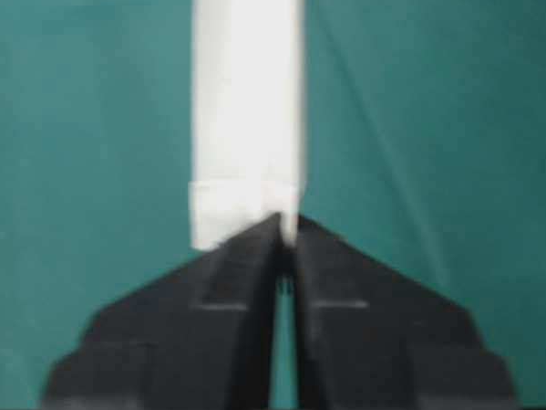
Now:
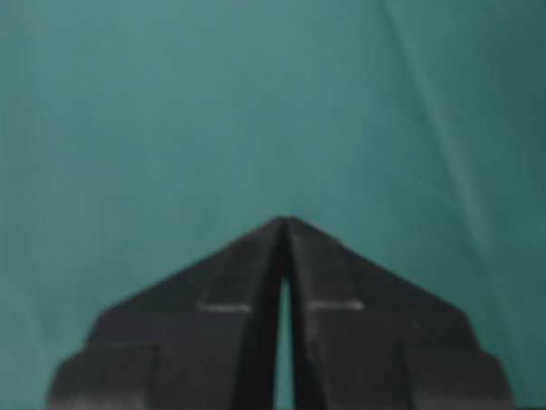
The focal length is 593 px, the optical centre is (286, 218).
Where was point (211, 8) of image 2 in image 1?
[180, 43]
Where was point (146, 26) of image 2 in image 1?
[120, 62]
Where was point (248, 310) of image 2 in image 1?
on the gripper
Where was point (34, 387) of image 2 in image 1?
[24, 402]
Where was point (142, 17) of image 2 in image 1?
[116, 55]
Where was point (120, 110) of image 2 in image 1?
[98, 141]
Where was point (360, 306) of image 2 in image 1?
on the gripper
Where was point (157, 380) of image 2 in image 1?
on the gripper
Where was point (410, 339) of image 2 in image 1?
on the gripper
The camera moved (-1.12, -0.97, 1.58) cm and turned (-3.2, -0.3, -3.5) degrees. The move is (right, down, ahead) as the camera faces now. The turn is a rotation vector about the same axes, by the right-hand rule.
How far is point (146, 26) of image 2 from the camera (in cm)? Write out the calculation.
Match in image 1: (120, 62)
Lens distortion: small
Corrected for the turn = (120, 62) rotated by (3.2, 0.3, 3.5) degrees = (132, 16)
Parallax in x = 132 − 146 = -14 px
Pixels from centre = 132 − 286 = -154 px
Depth = (focal length × move right − pixels from centre × move ahead) / parallax = (593 × (-1.12) − (-154) × 1.58) / (-14) = (-664.16 − (-243.32)) / (-14) = -420.84 / (-14) = 30.1 cm
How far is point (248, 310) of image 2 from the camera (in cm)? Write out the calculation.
Match in image 1: it moves with the camera, so can't triangulate
Estimated depth ≈ 9.7 cm
